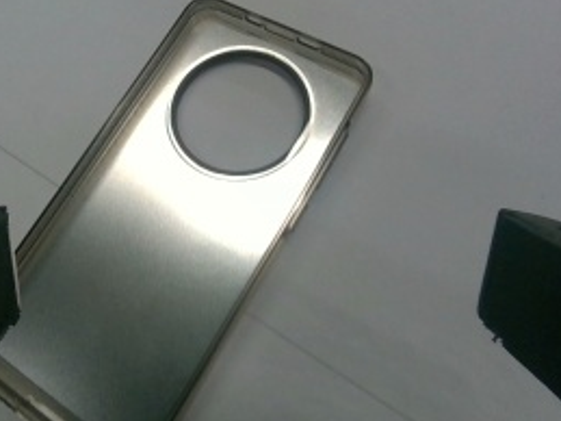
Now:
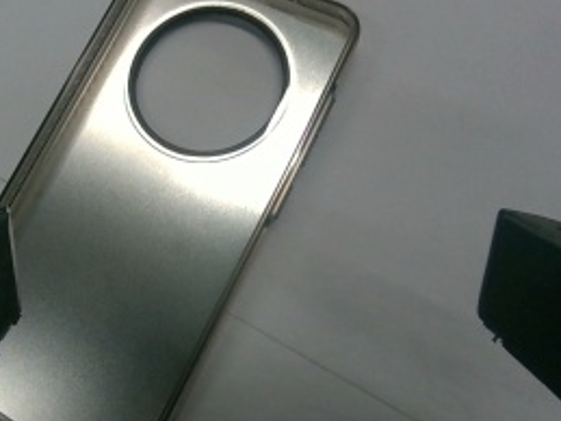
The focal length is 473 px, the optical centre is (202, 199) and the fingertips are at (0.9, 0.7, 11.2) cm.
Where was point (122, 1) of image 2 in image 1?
[171, 40]
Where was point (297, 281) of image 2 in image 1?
[308, 287]
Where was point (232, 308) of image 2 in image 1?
[248, 308]
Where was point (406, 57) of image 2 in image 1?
[412, 104]
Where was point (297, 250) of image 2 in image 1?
[309, 261]
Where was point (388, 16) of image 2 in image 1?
[398, 69]
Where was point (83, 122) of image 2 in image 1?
[126, 142]
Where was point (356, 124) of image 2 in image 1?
[366, 157]
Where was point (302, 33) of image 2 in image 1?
[323, 78]
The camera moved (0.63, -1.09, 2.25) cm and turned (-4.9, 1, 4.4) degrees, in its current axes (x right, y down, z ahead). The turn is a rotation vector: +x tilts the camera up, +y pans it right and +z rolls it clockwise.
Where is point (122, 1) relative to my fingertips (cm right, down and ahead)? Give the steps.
In image 1: (171, 40)
Lens distortion: small
Without the rotation = (171, 40) rotated by (4.9, -1, -4.4) degrees = (147, -3)
Parallax in x = 147 − 122 = 25 px
Pixels from centre = 147 − 202 = -55 px
Depth = (focal length × move right − pixels from centre × move ahead) / parallax = (473 × 0.63 − (-55) × 2.25) / 25 = (297.99 − (-123.75)) / 25 = 421.74 / 25 = 16.9 cm
Right of the camera = (x − centre x) × depth / focal length = (122 − 202) × 16.9 / 473 = -2.9 cm
Down from the camera = (y − centre y) × depth / focal length = (1 − 199) × 16.9 / 473 = -7.1 cm
Offset = (right, down, depth) − fingertips = (-2.9, -7.1, 16.9) − (0.9, 0.7, 11.2) = (-3.8, -7.8, 5.7) cm
Between the fingers? no
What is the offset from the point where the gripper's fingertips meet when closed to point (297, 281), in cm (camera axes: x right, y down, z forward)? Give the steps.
In image 1: (308, 287)
Lens distortion: small
Without the rotation = (308, 287) rotated by (4.9, -1, -4.4) degrees = (303, 238)
Parallax in y = 238 − 281 = -43 px
Pixels from centre = 238 − 199 = 39 px
Depth = (focal length × move down − pixels from centre × move ahead) / parallax = (473 × (-1.09) − 39 × 2.25) / (-43) = (-515.57 − 87.75) / (-43) = -603.32 / (-43) = 14.0 cm
Right of the camera = (x − centre x) × depth / focal length = (297 − 202) × 14.0 / 473 = 2.8 cm
Down from the camera = (y − centre y) × depth / focal length = (281 − 199) × 14.0 / 473 = 2.4 cm
Offset = (right, down, depth) − fingertips = (2.8, 2.4, 14.0) − (0.9, 0.7, 11.2) = (1.9, 1.7, 2.8) cm
Between the fingers? no
